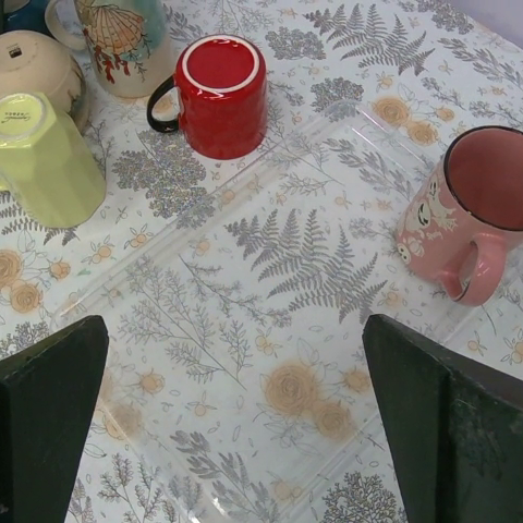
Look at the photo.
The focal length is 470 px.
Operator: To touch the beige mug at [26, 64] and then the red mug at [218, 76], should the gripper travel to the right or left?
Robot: right
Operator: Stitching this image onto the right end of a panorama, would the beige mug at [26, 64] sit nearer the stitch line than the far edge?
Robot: yes
